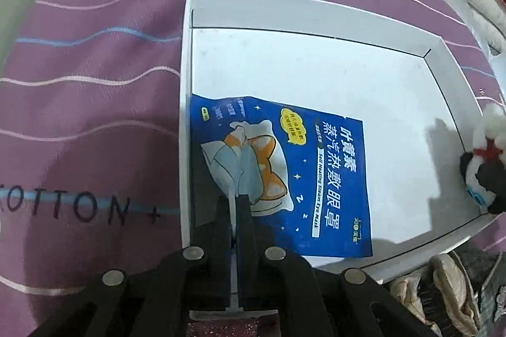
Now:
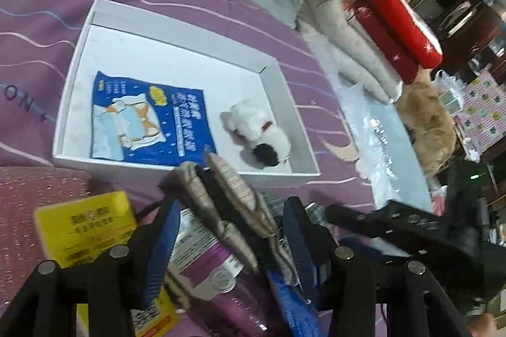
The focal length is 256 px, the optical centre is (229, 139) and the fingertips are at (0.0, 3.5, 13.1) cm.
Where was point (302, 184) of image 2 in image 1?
[481, 228]
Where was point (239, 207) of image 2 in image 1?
[450, 312]
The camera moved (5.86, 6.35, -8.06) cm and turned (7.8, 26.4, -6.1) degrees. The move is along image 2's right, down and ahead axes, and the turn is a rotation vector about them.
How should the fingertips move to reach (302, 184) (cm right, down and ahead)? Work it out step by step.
In image 1: (481, 228)
Lens distortion: too large to triangulate
Estimated depth ≈ 28.5 cm
Right of the camera ≈ 8.4 cm
Down from the camera ≈ 5.2 cm
From the fingertips = (right, down, depth) - fingertips = (8.4, 5.2, 28.5) - (0.0, 3.5, 13.1) = (8.4, 1.7, 15.4) cm
Would the fingertips close on that exact spot? no
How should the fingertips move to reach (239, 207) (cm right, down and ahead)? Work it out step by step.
In image 1: (450, 312)
Lens distortion: too large to triangulate
Estimated depth ≈ 17.4 cm
Right of the camera = (x - centre x) * depth / focal length = (239 - 229) * 17.4 / 256 = 0.7 cm
Down from the camera = (y - centre y) * depth / focal length = (207 - 139) * 17.4 / 256 = 4.6 cm
From the fingertips = (right, down, depth) - fingertips = (0.7, 4.6, 17.4) - (0.0, 3.5, 13.1) = (0.7, 1.1, 4.3) cm
Would the fingertips close on that exact spot? no
